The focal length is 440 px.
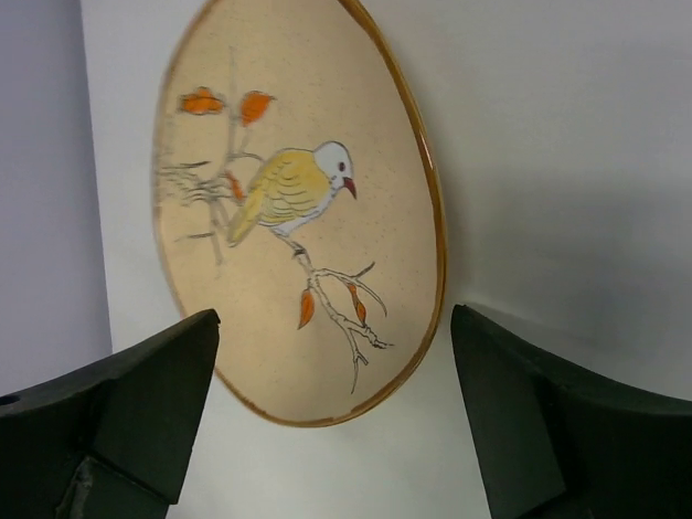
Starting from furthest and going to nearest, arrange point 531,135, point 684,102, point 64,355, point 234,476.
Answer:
point 64,355 > point 234,476 > point 531,135 > point 684,102

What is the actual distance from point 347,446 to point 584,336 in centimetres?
12.1

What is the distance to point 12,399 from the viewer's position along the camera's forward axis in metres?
0.08

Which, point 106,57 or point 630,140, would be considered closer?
point 630,140

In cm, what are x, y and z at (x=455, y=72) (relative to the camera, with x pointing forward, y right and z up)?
(14.0, 3.5, 6.0)

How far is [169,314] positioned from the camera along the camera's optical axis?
322 mm

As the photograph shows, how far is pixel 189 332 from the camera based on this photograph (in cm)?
12.3

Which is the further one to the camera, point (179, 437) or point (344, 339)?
point (344, 339)

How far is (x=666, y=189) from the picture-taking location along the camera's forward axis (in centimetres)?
10.5

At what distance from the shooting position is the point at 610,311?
116 mm

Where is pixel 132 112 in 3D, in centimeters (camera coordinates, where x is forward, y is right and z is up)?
(32.3, -15.8, 10.9)

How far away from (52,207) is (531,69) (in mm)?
435

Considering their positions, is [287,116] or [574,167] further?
[287,116]

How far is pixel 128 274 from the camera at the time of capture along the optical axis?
0.37 meters

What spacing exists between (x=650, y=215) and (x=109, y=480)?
5.32 inches

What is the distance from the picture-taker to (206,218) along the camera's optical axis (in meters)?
0.24

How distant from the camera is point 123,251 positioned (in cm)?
37.4

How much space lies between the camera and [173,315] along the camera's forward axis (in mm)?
316

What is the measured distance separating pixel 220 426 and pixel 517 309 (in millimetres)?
224

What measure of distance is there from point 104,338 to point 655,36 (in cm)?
51.2

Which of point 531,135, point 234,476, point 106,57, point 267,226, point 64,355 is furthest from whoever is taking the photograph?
point 64,355

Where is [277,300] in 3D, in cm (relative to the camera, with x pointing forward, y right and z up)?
(21.5, -3.4, -2.0)

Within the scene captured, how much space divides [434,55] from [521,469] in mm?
125
